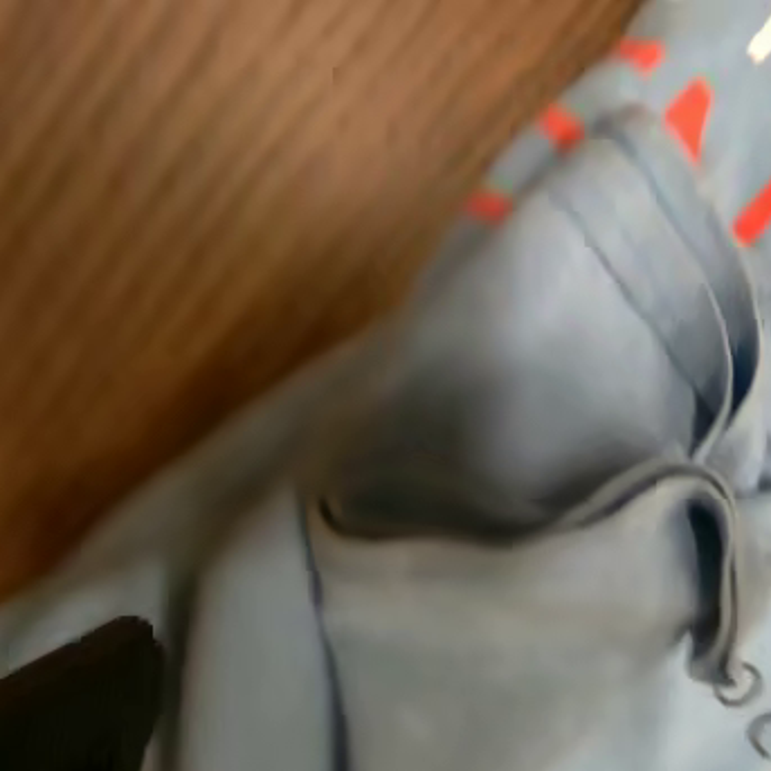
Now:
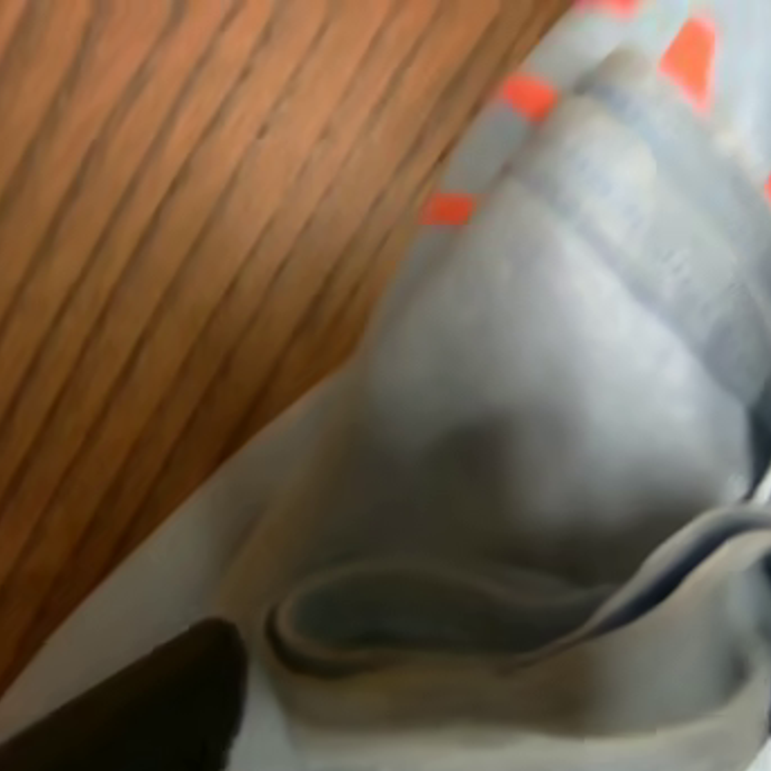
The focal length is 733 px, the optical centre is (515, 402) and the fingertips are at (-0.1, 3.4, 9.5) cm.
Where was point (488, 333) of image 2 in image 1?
[506, 310]
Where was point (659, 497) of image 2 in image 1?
[617, 451]
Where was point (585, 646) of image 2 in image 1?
[550, 540]
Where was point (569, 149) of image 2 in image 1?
[587, 175]
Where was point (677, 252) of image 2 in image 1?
[659, 267]
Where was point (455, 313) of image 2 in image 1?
[484, 289]
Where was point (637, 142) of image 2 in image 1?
[639, 178]
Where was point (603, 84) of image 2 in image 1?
[618, 129]
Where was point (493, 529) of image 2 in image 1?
[489, 457]
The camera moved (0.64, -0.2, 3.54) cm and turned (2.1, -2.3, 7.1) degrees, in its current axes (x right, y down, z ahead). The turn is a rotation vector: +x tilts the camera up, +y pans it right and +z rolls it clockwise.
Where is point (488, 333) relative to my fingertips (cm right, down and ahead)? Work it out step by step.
In image 1: (506, 310)
Lens distortion: small
With the camera's turn undone = (506, 310) rotated by (-2.1, 2.3, -7.1) degrees = (526, 337)
Shift in x = 526 - 488 = 38 px
Pixels from centre = 526 - 515 = 11 px
Depth = (focal length × move right - pixels from centre × move ahead) / shift = (733 × 0.64 - 11 × 3.54) / 38 = (469.12 - 38.94) / 38 = 430.18 / 38 = 11.3 cm
Right of the camera = (x - centre x) × depth / focal length = (488 - 515) × 11.3 / 733 = -0.4 cm
Down from the camera = (y - centre y) × depth / focal length = (333 - 402) × 11.3 / 733 = -1.1 cm
Offset = (right, down, depth) - fingertips = (-0.4, -1.1, 11.3) - (-0.1, 3.4, 9.5) = (-0.3, -4.5, 1.8) cm
Is that point where the fingertips would close? no
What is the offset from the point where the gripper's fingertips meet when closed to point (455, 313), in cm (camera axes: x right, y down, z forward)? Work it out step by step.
In image 1: (484, 289)
Lens distortion: small
With the camera's turn undone = (484, 289) rotated by (-2.1, 2.3, -7.1) degrees = (501, 319)
Shift in x = 501 - 455 = 46 px
Pixels from centre = 501 - 515 = -14 px
Depth = (focal length × move right - pixels from centre × move ahead) / shift = (733 × 0.64 - (-14) × 3.54) / 46 = (469.12 - (-49.56)) / 46 = 518.68 / 46 = 11.3 cm
Right of the camera = (x - centre x) × depth / focal length = (455 - 515) × 11.3 / 733 = -0.9 cm
Down from the camera = (y - centre y) × depth / focal length = (313 - 402) × 11.3 / 733 = -1.4 cm
Offset = (right, down, depth) - fingertips = (-0.9, -1.4, 11.3) - (-0.1, 3.4, 9.5) = (-0.8, -4.8, 1.8) cm
Is that point where the fingertips would close? no
